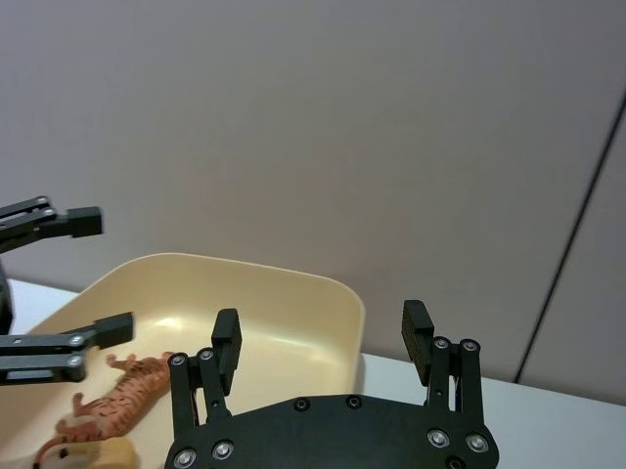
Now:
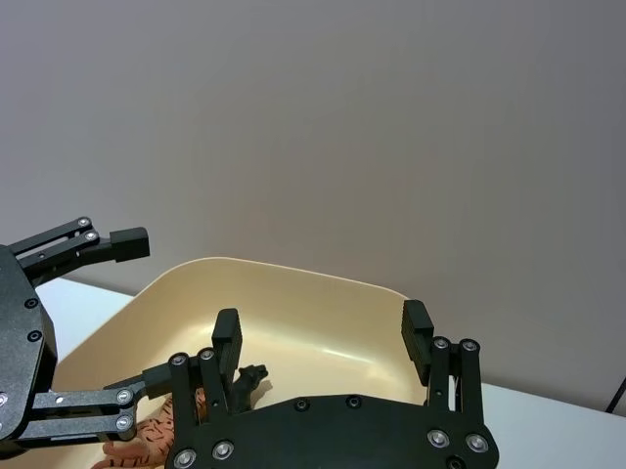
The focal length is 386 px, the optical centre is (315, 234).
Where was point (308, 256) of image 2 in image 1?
[257, 250]
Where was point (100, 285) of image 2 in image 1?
[53, 286]
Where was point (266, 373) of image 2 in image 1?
hidden
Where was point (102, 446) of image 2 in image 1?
[54, 426]
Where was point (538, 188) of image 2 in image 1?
[448, 185]
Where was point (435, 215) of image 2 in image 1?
[366, 210]
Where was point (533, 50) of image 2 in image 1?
[435, 72]
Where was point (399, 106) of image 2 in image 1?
[332, 115]
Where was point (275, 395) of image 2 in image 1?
hidden
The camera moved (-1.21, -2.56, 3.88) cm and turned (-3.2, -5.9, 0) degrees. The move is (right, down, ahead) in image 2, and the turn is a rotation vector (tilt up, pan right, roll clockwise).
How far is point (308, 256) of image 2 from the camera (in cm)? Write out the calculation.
Match in image 1: (257, 250)
Lens distortion: small
Without the rotation = (257, 250) rotated by (3.2, 5.9, 0) degrees = (297, 228)
Shift in y = 228 - 256 = -28 px
Pixels from centre = 228 - 234 = -6 px
Depth = (focal length * move down - pixels from centre * move ahead) / shift = (386 * (-2.56) - (-6) * 3.88) / (-28) = (-988.16 - (-23.28)) / (-28) = -964.88 / (-28) = 34.5 cm
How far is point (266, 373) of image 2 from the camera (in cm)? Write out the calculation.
Match in image 1: hidden, so can't triangulate
Depth by eye ≈ 34.1 cm
